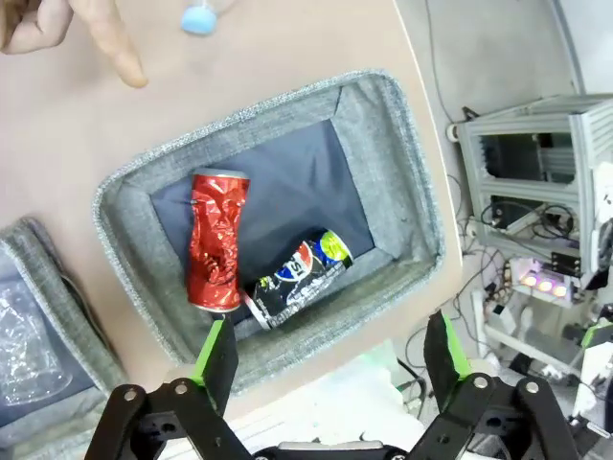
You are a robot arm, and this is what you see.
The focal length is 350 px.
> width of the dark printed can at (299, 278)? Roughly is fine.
2 inches
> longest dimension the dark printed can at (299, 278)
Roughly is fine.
4 inches
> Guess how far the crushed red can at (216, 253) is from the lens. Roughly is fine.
12 inches
